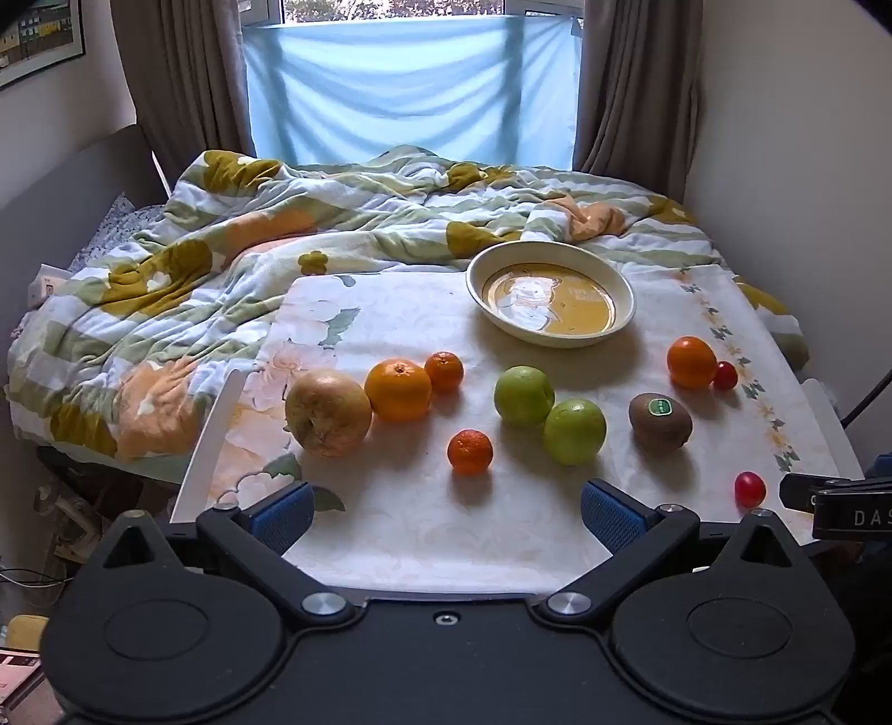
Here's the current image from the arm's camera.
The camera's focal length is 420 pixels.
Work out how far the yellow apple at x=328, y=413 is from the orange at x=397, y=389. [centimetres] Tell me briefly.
The distance is about 6.5 centimeters.
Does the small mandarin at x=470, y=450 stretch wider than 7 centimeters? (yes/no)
No
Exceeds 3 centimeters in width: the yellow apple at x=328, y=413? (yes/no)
Yes
